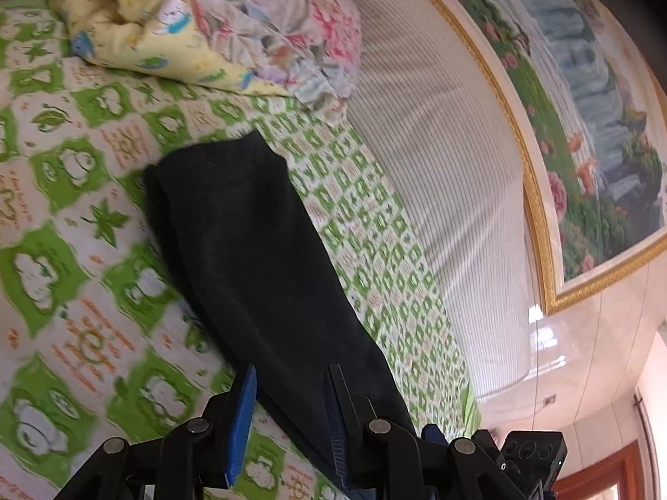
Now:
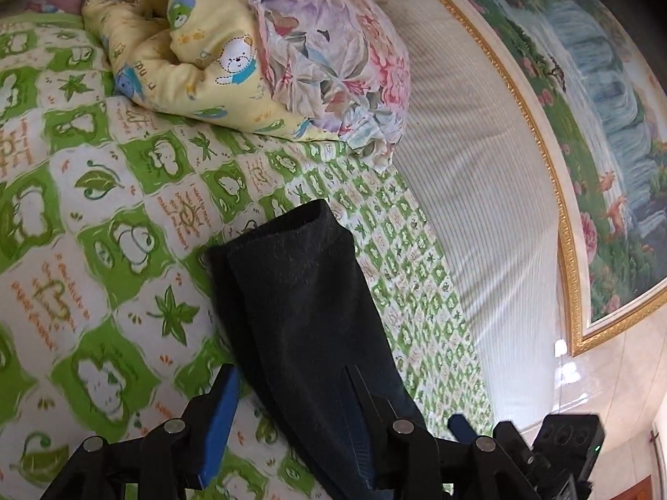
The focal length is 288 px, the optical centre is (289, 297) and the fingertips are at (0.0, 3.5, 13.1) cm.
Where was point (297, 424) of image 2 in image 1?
[228, 335]
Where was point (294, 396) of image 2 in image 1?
[219, 301]
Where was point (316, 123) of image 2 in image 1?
[259, 74]
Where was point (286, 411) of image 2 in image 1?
[215, 319]
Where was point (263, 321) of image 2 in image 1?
[185, 225]
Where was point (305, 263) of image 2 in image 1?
[227, 177]
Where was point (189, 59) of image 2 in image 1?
[133, 19]
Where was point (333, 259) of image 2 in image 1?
[264, 181]
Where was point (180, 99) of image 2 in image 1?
[124, 51]
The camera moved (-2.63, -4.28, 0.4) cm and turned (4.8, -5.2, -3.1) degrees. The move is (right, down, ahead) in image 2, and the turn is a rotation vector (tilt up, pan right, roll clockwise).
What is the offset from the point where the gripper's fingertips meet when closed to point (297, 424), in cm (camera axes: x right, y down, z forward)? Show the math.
In image 1: (228, 335)
Lens distortion: too large to triangulate
Depth by eye ≈ 15.7 cm
Right of the camera ≈ 0.4 cm
Down from the camera ≈ 7.4 cm
Offset = (right, down, depth) − fingertips = (0.4, 7.4, 15.7) − (0.0, 3.5, 13.1) = (0.4, 3.9, 2.6) cm
Would the fingertips close on that exact spot? no
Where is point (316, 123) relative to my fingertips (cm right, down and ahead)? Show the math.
In image 1: (259, 74)
Lens distortion: too large to triangulate
Depth by eye ≈ 27.4 cm
Right of the camera ≈ 2.9 cm
Down from the camera ≈ -19.2 cm
Offset = (right, down, depth) − fingertips = (2.9, -19.2, 27.4) − (0.0, 3.5, 13.1) = (2.9, -22.7, 14.3) cm
Would the fingertips close on that exact spot? no
